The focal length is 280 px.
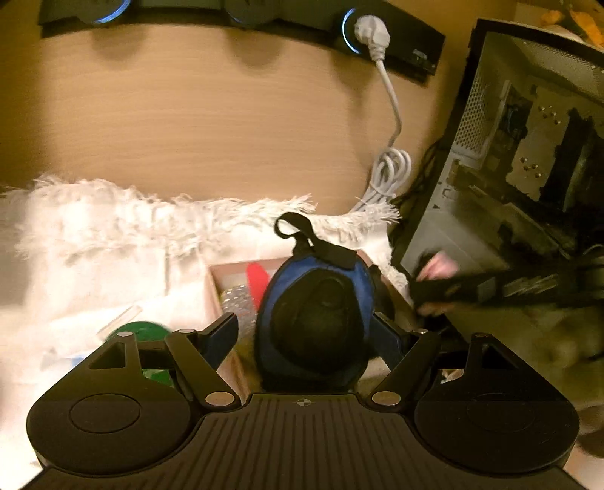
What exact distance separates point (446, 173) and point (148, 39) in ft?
1.335

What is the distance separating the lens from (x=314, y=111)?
0.318 meters

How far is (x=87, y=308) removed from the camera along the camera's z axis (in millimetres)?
238

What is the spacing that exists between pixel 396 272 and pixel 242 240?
0.234 metres

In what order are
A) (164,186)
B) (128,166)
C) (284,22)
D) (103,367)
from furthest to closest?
(164,186) > (128,166) > (284,22) > (103,367)

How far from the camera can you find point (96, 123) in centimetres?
21.7

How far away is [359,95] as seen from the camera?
32.6 cm

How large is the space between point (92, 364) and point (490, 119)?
0.500 m

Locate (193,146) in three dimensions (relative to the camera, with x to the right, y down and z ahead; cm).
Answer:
(-12.5, -11.6, 28.5)

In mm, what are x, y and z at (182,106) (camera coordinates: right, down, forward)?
(-131, -152, 254)

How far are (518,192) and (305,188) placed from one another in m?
0.287

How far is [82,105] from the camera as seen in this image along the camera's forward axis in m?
0.198

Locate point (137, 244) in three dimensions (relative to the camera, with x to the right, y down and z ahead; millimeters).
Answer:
(-176, -5, 261)

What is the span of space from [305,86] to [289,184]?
0.131 meters

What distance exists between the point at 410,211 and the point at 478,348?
1.149 ft

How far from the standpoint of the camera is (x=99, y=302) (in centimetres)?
24.6

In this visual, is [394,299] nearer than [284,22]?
No

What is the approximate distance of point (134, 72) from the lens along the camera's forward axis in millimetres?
208

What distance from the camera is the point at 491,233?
0.325 meters

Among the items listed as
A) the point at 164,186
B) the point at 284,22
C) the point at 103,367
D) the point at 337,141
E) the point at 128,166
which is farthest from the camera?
the point at 337,141

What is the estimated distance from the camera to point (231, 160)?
1.036 ft

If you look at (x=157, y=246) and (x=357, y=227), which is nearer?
(x=157, y=246)
